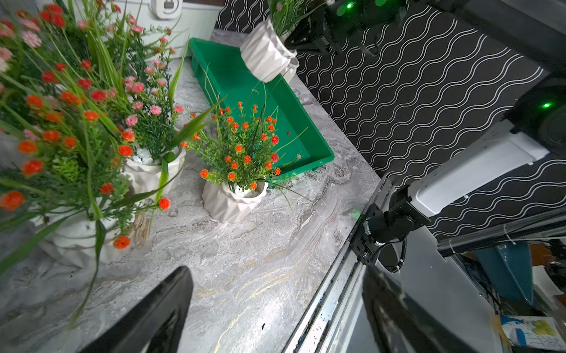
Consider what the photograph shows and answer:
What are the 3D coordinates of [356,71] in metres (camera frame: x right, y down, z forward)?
(0.274, -0.320, 0.700)

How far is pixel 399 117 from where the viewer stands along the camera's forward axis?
65.8 cm

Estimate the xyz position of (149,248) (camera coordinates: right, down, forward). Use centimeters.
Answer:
(-17.5, 10.3, 26.7)

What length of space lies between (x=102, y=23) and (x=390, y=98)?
2.364ft

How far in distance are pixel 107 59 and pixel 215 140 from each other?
13.1 cm

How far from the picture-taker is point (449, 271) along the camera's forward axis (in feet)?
2.17

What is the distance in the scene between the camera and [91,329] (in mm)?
207

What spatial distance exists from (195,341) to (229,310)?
0.05m

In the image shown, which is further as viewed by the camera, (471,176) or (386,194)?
(386,194)

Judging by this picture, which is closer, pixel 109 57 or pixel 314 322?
pixel 109 57

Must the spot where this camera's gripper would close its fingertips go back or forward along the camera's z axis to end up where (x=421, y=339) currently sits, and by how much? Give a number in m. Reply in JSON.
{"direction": "back", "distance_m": 0.035}

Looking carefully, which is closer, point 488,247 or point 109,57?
point 109,57

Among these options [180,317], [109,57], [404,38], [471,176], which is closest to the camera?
[180,317]

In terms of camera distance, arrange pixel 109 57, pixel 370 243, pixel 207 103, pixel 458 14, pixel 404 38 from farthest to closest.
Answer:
pixel 404 38 → pixel 370 243 → pixel 207 103 → pixel 458 14 → pixel 109 57

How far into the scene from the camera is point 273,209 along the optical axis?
40.7 cm

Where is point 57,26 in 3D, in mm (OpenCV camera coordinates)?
(-217, -128, 193)

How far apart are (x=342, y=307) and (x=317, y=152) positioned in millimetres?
332

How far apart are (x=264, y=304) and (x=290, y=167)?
0.910ft

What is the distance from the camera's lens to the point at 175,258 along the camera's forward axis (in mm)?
277

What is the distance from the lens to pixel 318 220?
45.7 cm

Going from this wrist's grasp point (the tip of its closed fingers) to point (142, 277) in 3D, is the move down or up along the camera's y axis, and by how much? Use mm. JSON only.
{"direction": "down", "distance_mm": 80}

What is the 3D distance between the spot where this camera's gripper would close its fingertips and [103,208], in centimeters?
17.0

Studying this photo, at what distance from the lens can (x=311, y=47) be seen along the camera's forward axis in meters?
0.39

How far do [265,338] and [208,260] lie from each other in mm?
133

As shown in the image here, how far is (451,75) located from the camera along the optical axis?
54.1 centimetres

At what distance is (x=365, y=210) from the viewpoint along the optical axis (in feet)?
1.89

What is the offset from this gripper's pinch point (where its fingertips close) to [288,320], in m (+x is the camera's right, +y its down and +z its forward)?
(0.014, 0.177, 0.219)
